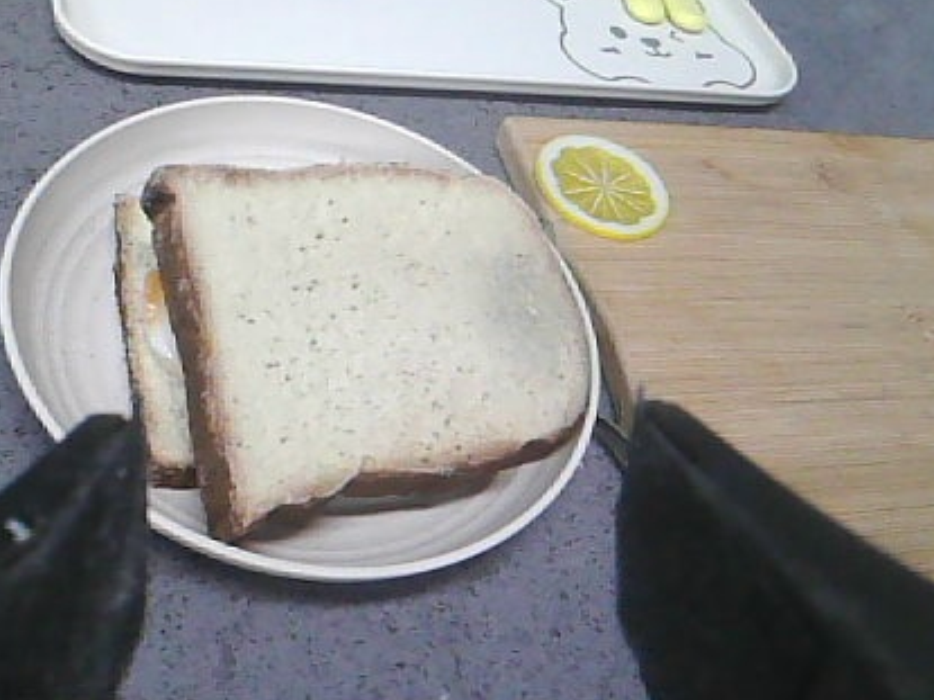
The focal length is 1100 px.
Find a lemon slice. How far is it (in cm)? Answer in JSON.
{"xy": [602, 185], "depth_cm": 45.4}
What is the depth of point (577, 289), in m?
0.396
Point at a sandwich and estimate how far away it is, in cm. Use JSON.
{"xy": [334, 350], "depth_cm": 32.1}
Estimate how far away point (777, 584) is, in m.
0.082
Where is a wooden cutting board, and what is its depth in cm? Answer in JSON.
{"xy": [827, 316], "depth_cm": 44.0}
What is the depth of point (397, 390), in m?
0.326
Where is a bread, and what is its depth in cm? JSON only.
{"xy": [392, 320], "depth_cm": 33.5}
